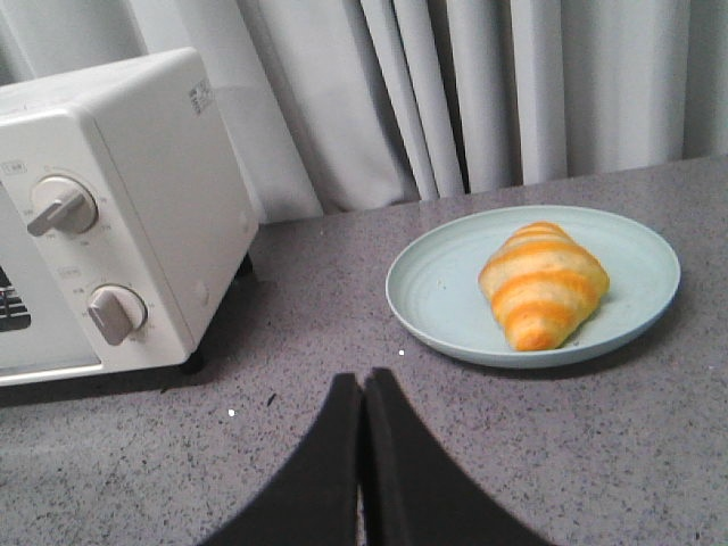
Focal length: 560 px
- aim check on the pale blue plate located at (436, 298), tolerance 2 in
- No
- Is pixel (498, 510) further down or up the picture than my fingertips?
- Down
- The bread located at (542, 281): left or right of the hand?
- Right
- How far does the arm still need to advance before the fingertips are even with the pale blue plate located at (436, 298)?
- 30 cm
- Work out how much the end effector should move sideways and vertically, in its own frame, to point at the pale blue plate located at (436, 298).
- 6 cm to the right, then 11 cm down
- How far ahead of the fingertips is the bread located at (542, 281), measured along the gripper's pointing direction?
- 23 cm
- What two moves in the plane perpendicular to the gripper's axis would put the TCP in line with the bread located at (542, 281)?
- 11 cm to the right, then 7 cm down
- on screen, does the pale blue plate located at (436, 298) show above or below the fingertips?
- Above
